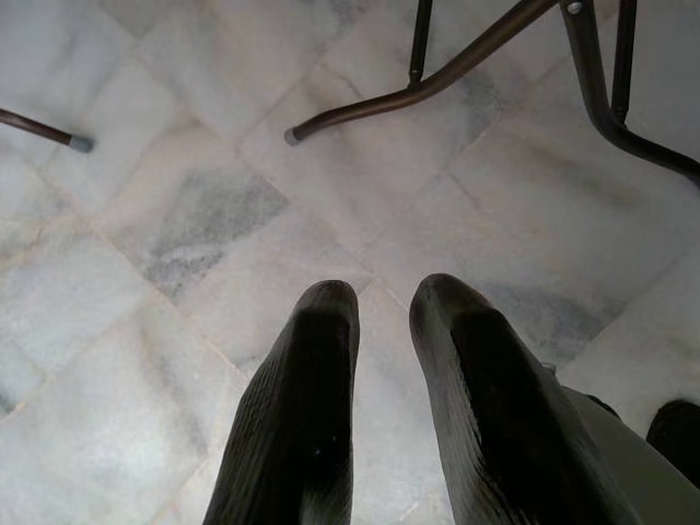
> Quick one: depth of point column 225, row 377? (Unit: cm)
Looks like 68.9 cm.
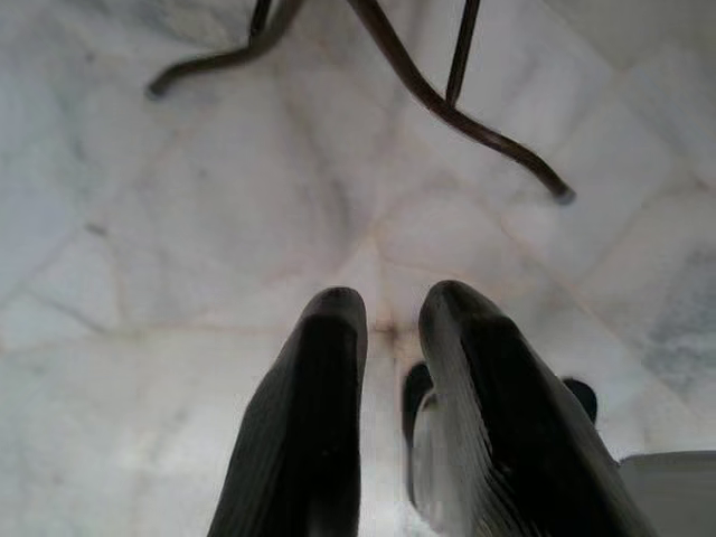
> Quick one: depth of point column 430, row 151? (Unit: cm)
Looks like 66.7 cm.
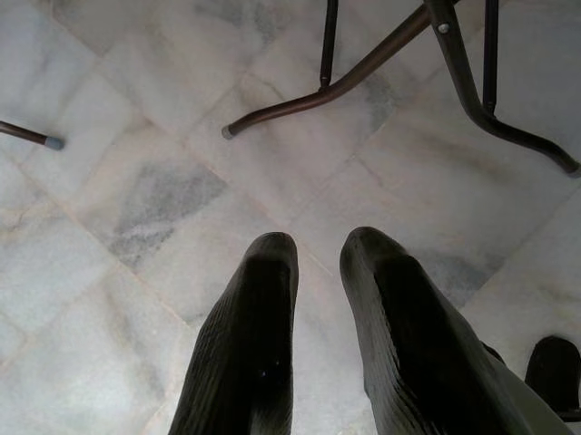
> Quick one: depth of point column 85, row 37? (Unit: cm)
Looks like 85.1 cm.
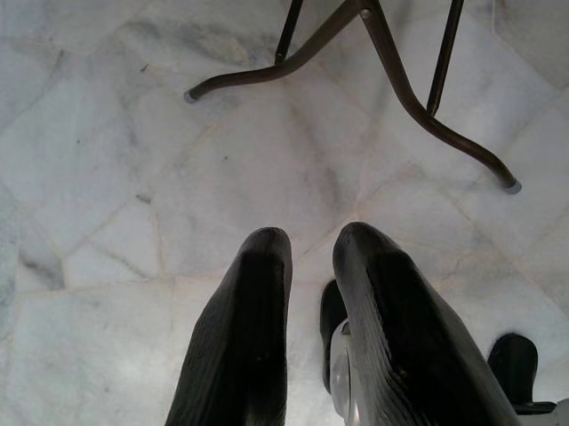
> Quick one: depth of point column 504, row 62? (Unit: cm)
Looks like 69.3 cm.
